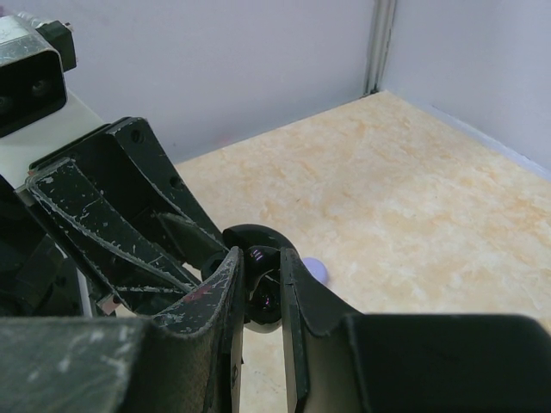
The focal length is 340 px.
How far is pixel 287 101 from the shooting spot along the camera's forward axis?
784mm

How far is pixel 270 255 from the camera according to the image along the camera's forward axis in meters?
0.140

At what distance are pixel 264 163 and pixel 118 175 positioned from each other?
1.536 feet

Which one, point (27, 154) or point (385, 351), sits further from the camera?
point (27, 154)

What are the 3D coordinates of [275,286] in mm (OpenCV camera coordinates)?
(0, 36, 158)

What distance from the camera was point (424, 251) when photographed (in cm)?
48.4

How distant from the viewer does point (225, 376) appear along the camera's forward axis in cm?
6.4

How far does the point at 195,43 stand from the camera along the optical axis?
0.604m

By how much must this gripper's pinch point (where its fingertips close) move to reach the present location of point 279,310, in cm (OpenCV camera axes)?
(0.6, 2.8, 1.1)

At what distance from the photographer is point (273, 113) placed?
782 mm

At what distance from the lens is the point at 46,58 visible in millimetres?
147

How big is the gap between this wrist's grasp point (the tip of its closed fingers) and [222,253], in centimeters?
3.7

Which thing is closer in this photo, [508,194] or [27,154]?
[27,154]

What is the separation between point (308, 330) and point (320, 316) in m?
0.013

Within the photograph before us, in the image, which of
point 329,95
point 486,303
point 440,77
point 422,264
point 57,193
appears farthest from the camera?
point 329,95

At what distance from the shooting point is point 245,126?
0.769 metres

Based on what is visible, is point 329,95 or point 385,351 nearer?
point 385,351

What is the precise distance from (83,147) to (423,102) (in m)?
0.763

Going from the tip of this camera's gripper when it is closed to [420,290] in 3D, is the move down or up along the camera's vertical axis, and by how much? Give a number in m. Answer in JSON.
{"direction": "down", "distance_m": 0.086}

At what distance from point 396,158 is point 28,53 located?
1.955 ft

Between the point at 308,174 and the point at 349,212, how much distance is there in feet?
0.379

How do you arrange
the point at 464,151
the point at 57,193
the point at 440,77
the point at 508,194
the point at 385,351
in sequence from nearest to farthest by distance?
the point at 385,351, the point at 57,193, the point at 508,194, the point at 464,151, the point at 440,77

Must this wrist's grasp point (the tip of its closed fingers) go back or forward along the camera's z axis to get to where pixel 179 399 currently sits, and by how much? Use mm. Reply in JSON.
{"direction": "back", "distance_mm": 104}

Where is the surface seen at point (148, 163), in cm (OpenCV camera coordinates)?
(-6.9, -2.5, 18.4)

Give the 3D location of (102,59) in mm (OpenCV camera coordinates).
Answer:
(-284, -245, 548)

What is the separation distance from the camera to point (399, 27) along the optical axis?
75.0cm

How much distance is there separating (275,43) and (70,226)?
24.77 inches
